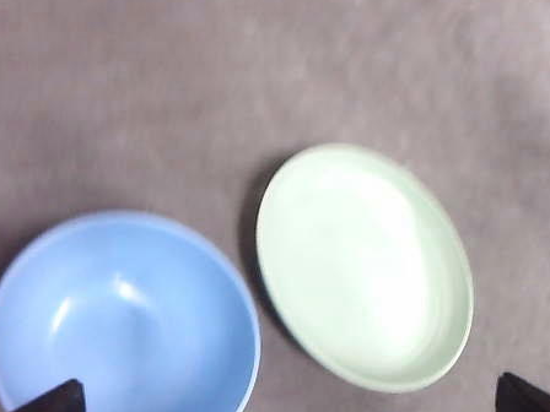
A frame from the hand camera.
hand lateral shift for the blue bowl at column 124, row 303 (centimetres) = left by 10
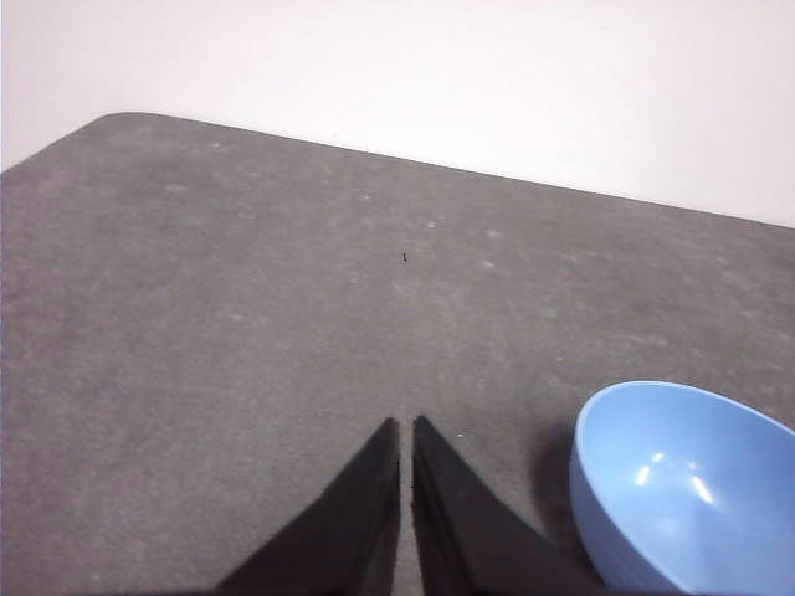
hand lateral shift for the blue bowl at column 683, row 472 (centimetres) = right by 14
